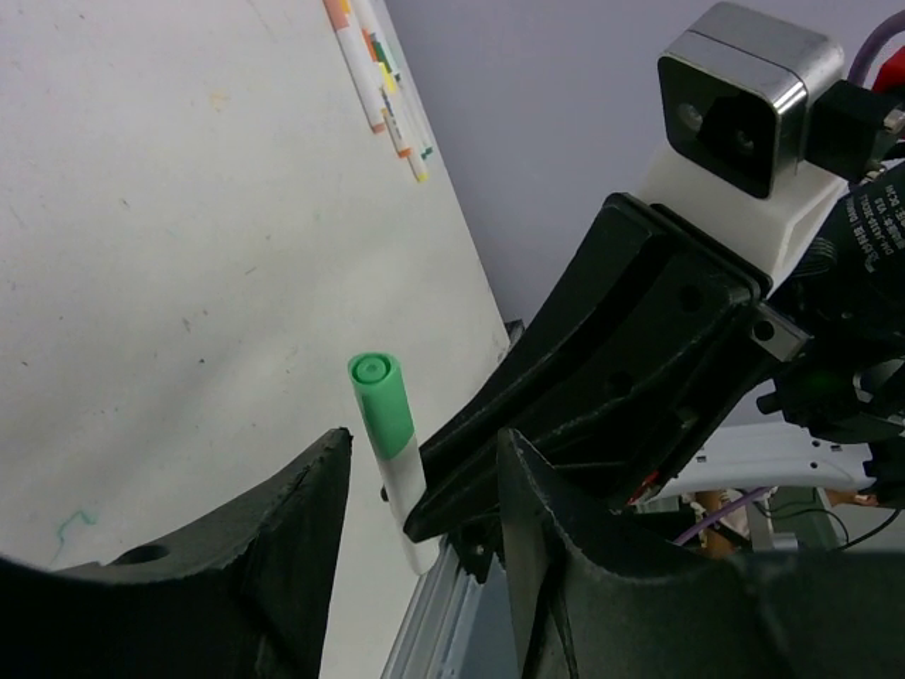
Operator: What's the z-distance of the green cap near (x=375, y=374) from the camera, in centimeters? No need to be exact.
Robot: Its depth is about 13 cm.
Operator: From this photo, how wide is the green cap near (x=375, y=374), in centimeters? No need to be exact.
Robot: I'd estimate 1 cm.
